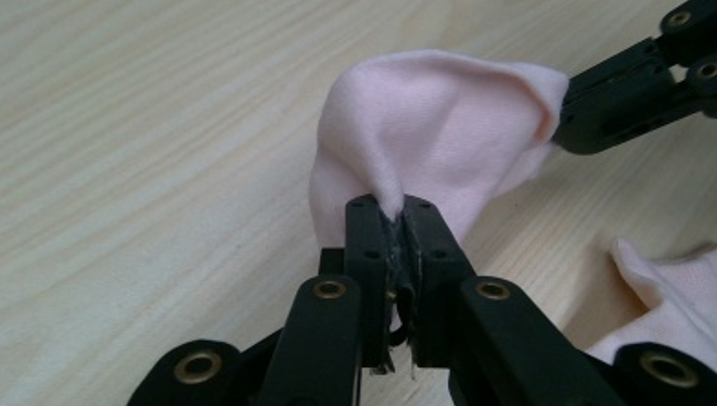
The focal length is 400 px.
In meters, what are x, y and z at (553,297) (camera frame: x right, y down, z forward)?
(0.073, 0.036, 0.150)

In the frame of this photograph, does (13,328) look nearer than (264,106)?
Yes

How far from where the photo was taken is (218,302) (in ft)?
0.441

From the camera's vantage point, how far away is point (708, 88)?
0.363 ft

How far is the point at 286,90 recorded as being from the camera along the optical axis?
0.177 metres

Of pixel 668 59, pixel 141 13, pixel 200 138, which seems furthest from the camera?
pixel 141 13

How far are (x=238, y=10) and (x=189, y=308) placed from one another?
145 mm

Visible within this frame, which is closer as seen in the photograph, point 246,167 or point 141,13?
point 246,167

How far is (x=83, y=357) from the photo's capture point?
0.122m

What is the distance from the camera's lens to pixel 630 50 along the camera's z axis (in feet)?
0.433

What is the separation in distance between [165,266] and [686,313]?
7.15 inches

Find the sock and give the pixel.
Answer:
(432, 127)

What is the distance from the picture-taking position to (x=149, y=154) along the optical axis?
0.155m

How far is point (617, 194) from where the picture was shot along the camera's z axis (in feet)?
0.569

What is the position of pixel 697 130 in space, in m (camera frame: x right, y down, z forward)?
(0.166, -0.035, 0.196)

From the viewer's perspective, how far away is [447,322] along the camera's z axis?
3.04 inches

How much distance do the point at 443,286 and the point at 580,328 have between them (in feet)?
0.327

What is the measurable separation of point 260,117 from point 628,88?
133mm
